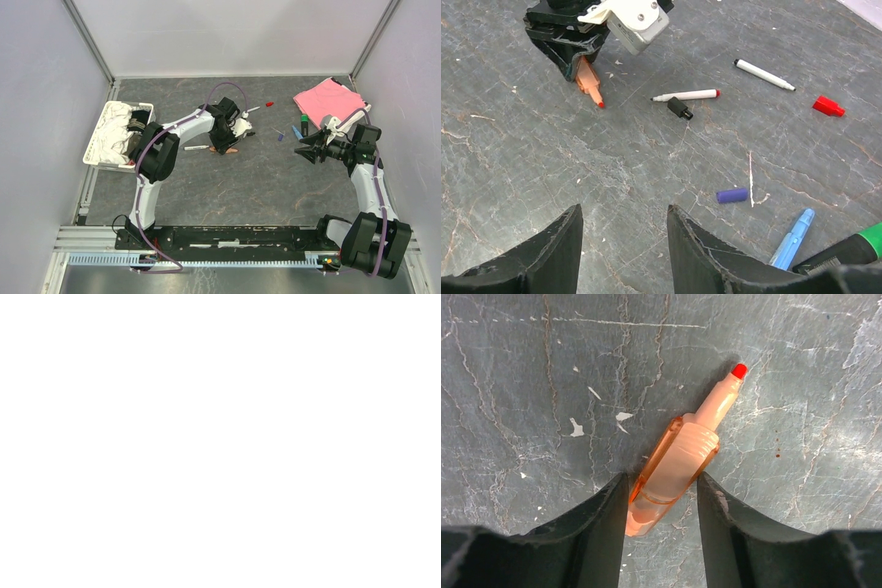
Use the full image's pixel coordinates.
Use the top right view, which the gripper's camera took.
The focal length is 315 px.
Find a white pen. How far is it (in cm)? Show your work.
Position in the image: (685, 95)
Edge pixels: (651, 98), (720, 93)
Size in pixels = √((720 - 651)² + (98 - 93)²) = 69 px
Real size ≈ 8.5 cm
Distance from the camera = focal length × real size / size in pixels = 315 × 8.5 / 69 = 38.8 cm
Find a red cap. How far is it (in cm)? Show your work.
Position in the image: (828, 106)
Edge pixels: (816, 101), (843, 115)
Size in pixels = √((843 - 816)² + (115 - 101)²) = 30 px
Real size ≈ 3.4 cm
Distance from the camera = focal length × real size / size in pixels = 315 × 3.4 / 30 = 35.7 cm
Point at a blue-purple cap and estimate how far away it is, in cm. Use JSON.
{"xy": [732, 195], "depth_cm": 32.4}
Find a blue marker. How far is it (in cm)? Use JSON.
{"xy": [792, 238], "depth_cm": 28.9}
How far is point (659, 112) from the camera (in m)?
0.386
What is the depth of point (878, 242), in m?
0.289
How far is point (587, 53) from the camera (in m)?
0.312
